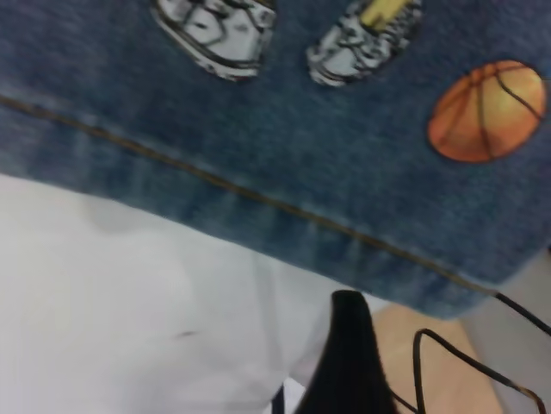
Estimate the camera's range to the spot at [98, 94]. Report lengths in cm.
about 11.7 cm
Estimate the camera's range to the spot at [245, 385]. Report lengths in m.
about 0.206 m
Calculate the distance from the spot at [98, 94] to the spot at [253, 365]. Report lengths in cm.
about 12.0 cm
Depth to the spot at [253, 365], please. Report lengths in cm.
about 19.9 cm
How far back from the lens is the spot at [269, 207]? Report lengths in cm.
about 13.9 cm
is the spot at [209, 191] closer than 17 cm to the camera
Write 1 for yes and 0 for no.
1
